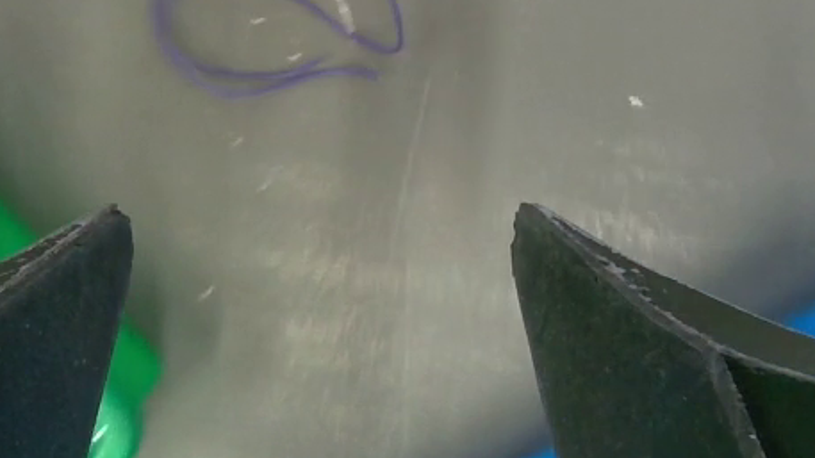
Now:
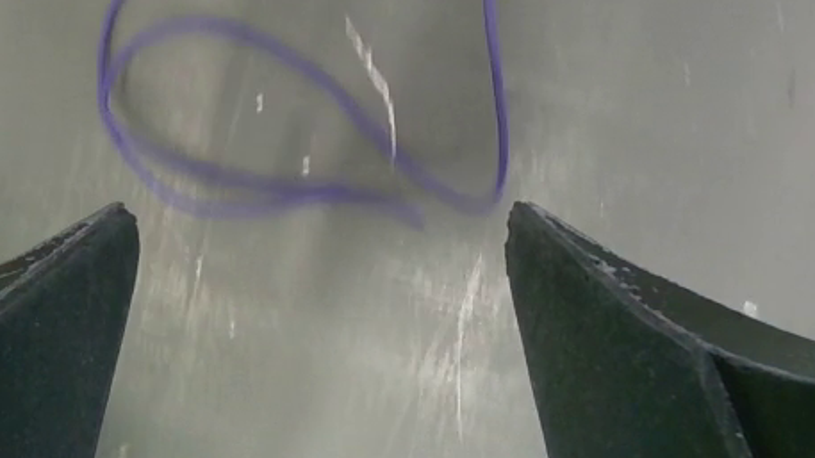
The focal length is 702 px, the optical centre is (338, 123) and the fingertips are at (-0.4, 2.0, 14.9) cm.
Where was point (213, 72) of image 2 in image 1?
[226, 8]
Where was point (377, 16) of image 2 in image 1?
out of view
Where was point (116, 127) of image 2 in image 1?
[172, 56]
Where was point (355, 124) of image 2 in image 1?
[322, 22]
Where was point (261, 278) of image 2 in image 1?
[277, 141]
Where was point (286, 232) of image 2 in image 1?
[289, 104]
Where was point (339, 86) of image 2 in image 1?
out of view
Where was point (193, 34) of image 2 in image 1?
out of view
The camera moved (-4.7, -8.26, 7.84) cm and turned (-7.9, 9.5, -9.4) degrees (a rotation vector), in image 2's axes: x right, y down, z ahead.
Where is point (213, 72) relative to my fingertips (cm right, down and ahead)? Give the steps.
Same point in image 1: (226, 8)
Lens distortion: small
Without the rotation = (226, 8) rotated by (7.9, -9.5, 9.4) degrees = (127, -129)
Disparity in y = -129 − 72 = -201 px
Pixels from centre = -129 − 123 = -252 px
Depth = (focal length × move down − pixels from centre × move ahead) ÷ disparity = (702 × (-8.26) − (-252) × 7.84) ÷ (-201) = (-5798.52 − (-1975.68)) ÷ (-201) = -3822.84 ÷ (-201) = 19.0 cm
Right of the camera = (x − centre x) × depth ÷ focal length = (213 − 338) × 19.0 ÷ 702 = -3.4 cm
Down from the camera = (y − centre y) × depth ÷ focal length = (72 − 123) × 19.0 ÷ 702 = -1.4 cm
From the fingertips = (right, down, depth) − fingertips = (-3.4, -1.4, 19.0) − (-0.4, 2.0, 14.9) = (-3.0, -3.4, 4.1) cm
Between the fingers? no
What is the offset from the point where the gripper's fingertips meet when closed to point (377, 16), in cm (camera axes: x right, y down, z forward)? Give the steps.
Same point in image 1: out of view, so can't triangulate
Estimated depth ≈ 18.3 cm
Right of the camera = (x − centre x) × depth ÷ focal length = (377 − 338) × 18.3 ÷ 702 = 1.0 cm
Down from the camera = (y − centre y) × depth ÷ focal length = (16 − 123) × 18.3 ÷ 702 = -2.8 cm
From the fingertips = (right, down, depth) − fingertips = (1.0, -2.8, 18.3) − (-0.4, 2.0, 14.9) = (1.4, -4.8, 3.4) cm
Between the fingers? no
